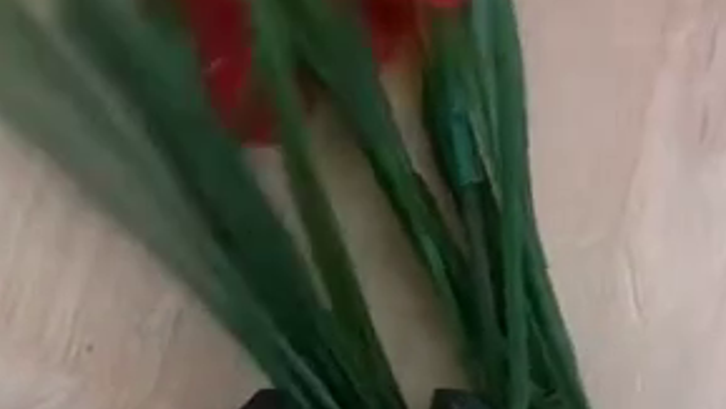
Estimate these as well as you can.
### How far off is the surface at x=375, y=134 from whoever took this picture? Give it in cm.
9.8

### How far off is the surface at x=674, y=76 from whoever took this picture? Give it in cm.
11.3

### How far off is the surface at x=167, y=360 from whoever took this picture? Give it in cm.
8.9

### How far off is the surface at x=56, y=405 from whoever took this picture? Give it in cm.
8.5

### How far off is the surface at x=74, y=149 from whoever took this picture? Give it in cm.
9.2

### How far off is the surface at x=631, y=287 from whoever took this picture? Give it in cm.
10.7

